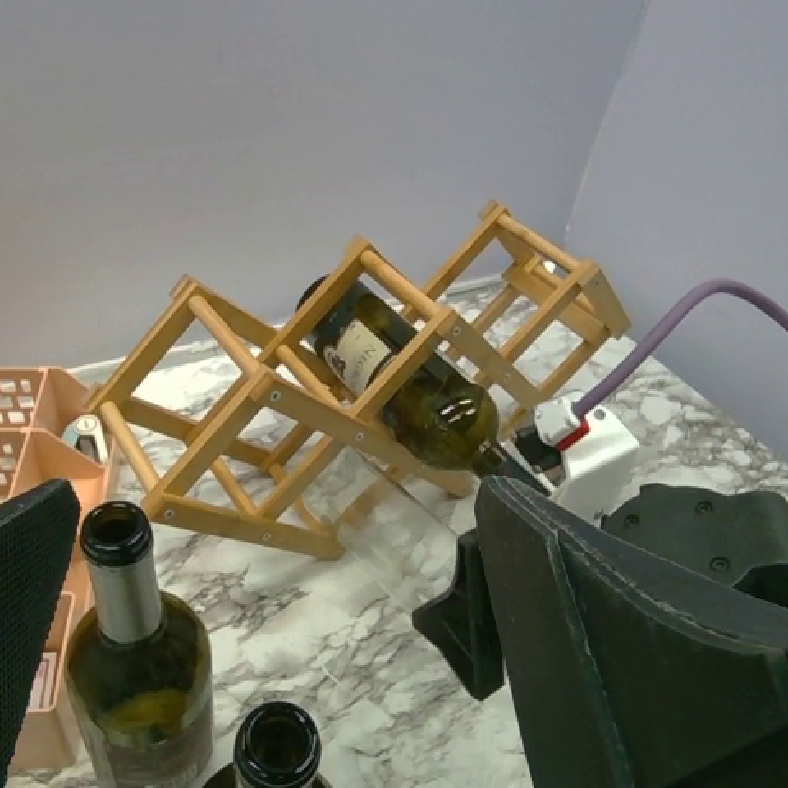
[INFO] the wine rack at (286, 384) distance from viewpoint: 0.445 m
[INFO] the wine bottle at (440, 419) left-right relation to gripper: Right
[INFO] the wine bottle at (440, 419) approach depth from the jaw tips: 0.247 m
